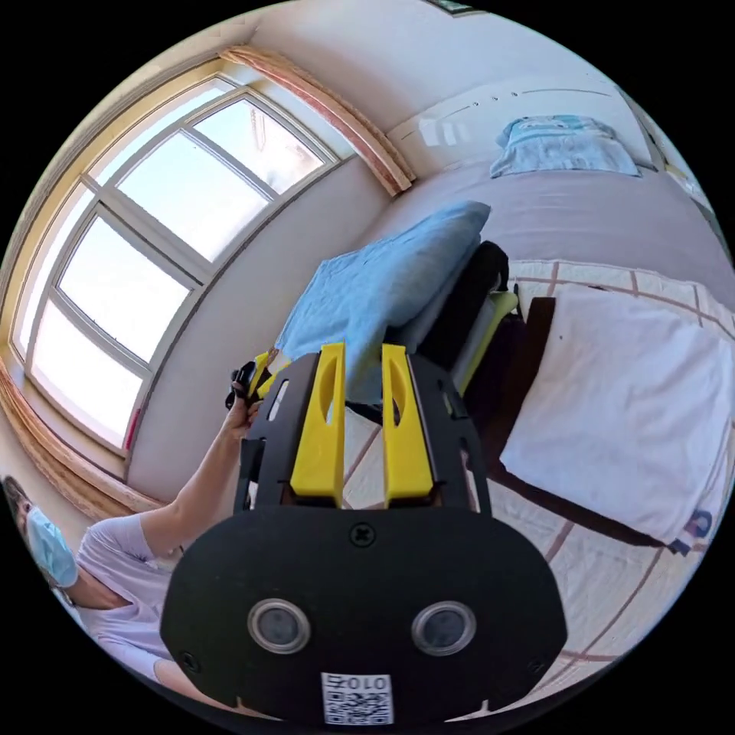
[request] For this image, determine the depth of pixel x=293, y=491.
[reply] 2.4in.
[request] Pixel x=419, y=386 and pixel x=292, y=288: how much farther off is the second one?
[reply] The gap is 43.2in.
[request] Work out whether pixel x=249, y=315 or pixel x=363, y=230 is the more distant one.
[reply] The more distant is pixel x=363, y=230.
[request] camera to pixel x=455, y=443 distance pls
[reply] Somewhere near 2.8in.
[request] Depth to pixel x=211, y=298, please.
[reply] I'd estimate 38.6in.
